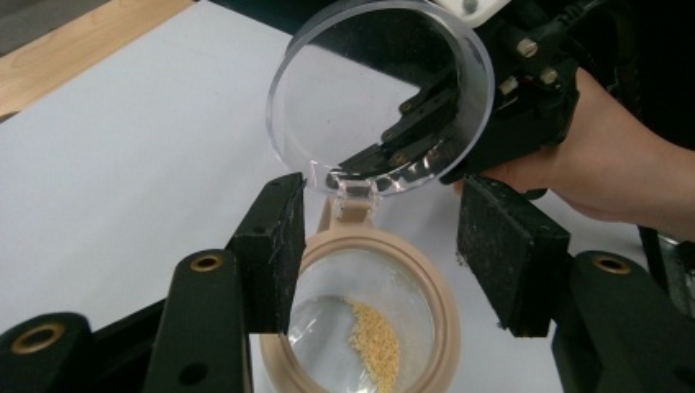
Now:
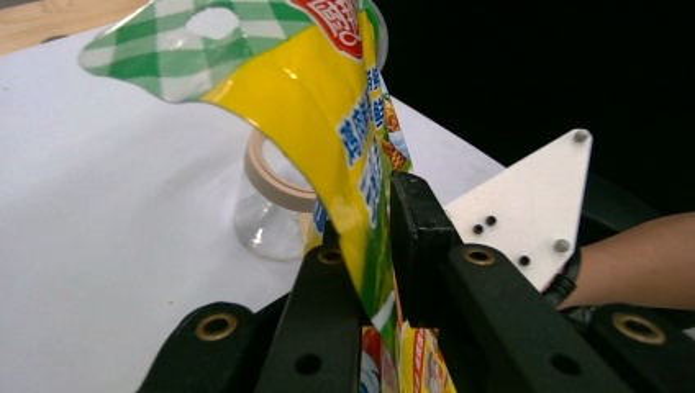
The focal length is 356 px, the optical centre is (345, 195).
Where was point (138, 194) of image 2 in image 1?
hidden
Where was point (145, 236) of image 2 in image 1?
out of view
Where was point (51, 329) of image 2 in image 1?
out of view
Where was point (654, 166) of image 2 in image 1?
out of view
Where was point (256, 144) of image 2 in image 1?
hidden
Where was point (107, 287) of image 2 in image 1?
out of view
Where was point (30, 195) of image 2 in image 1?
out of view
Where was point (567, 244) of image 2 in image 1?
moved
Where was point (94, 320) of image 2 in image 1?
out of view
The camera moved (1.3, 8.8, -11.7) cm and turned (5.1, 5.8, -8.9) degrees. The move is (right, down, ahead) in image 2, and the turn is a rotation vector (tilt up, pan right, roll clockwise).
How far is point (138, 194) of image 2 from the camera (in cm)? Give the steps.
Match in image 1: hidden, so can't triangulate
Estimated depth ~ 28.7 cm
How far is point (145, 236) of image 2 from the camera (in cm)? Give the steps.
Match in image 1: out of view, so can't triangulate
Estimated depth ~ 26.9 cm
